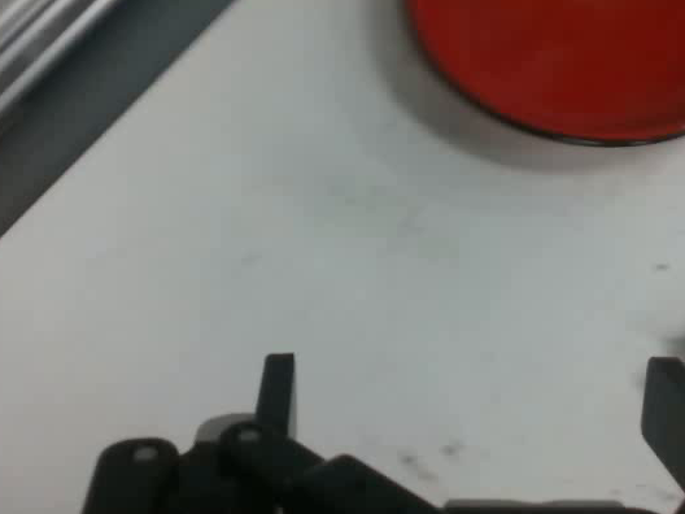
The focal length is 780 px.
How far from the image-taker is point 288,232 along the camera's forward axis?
440mm

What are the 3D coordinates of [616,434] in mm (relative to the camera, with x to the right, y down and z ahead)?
(136, 88, 397)

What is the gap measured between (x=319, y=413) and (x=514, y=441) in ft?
0.326

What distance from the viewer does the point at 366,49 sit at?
18.47 inches

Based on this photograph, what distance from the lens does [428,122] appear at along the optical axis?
452 millimetres

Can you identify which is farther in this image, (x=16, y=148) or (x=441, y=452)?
(x=16, y=148)

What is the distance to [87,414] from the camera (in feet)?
1.378

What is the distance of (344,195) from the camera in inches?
17.48

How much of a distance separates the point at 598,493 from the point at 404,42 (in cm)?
27.1

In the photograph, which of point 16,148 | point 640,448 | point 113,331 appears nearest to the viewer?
point 640,448

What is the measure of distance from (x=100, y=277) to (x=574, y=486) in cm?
27.3

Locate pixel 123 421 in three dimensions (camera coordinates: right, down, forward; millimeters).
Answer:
(-115, 87, 417)

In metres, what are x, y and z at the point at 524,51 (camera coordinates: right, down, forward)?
(0.105, -0.119, 0.453)

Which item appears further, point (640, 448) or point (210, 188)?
point (210, 188)

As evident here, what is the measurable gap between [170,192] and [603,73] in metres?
0.256

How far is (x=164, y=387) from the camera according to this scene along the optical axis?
0.421 meters

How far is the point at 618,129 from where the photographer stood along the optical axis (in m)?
0.429

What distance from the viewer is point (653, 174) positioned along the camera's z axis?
433 mm

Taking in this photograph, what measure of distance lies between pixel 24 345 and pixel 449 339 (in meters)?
0.232

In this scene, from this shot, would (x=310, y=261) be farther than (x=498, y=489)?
Yes

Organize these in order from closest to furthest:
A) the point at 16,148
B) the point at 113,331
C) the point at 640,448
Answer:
the point at 640,448
the point at 113,331
the point at 16,148

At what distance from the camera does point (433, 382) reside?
411mm

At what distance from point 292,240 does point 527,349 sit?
0.139 meters
